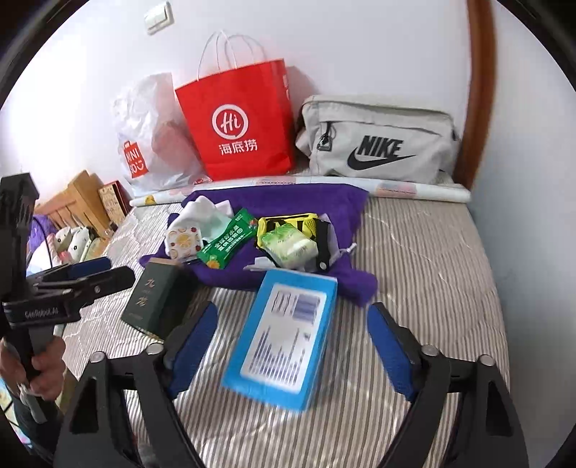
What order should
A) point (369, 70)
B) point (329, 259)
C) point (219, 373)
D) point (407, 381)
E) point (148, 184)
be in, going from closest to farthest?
1. point (407, 381)
2. point (219, 373)
3. point (329, 259)
4. point (369, 70)
5. point (148, 184)

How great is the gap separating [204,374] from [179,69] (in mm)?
693

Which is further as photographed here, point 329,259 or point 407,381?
point 329,259

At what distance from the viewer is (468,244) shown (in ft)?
1.06

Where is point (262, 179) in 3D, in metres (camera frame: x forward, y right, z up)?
(0.458, -0.064, 0.139)

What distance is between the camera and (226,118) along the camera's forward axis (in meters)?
0.41

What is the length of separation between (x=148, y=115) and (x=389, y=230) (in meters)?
0.58

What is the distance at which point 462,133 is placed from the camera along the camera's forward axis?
1.403 ft

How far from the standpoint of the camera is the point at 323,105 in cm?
38.8

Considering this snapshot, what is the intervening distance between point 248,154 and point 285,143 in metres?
0.09

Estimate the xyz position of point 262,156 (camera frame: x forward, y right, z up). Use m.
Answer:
(0.479, -0.067, 0.204)

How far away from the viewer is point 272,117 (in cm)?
40.5

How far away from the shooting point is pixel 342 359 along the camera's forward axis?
0.813ft

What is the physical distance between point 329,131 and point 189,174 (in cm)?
36.6

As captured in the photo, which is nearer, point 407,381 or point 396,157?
point 407,381

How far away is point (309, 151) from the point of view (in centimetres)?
47.0

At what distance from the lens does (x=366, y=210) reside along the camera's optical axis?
0.41 metres

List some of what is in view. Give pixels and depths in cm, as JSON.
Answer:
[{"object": "blue box", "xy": [284, 331], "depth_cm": 22.3}]
